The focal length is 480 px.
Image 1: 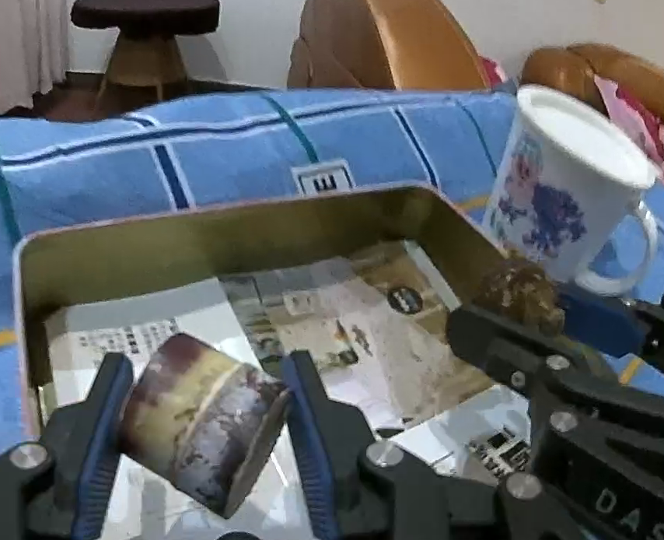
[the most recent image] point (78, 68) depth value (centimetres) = 201.6
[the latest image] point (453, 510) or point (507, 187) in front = point (453, 510)
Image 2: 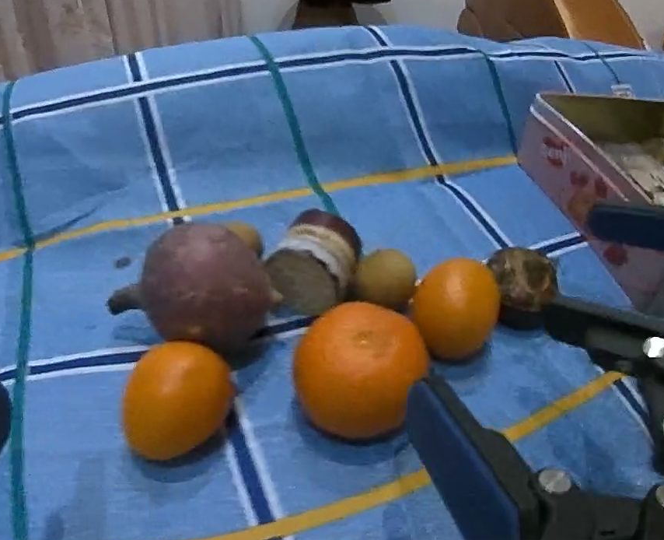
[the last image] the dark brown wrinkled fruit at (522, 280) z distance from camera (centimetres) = 19.6
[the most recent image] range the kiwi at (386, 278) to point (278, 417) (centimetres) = 6.9
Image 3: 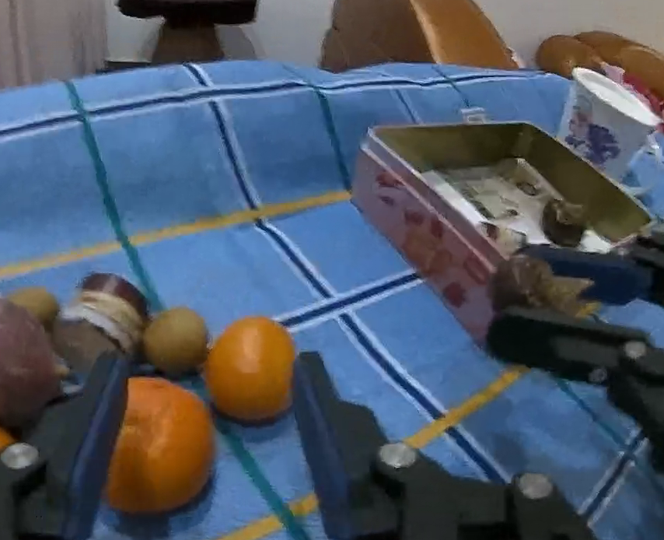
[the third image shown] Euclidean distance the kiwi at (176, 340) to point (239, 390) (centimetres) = 3.4
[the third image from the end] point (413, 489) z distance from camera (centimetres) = 7.2
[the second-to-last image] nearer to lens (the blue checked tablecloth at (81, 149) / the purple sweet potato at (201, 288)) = purple sweet potato
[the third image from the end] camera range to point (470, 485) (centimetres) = 8.0
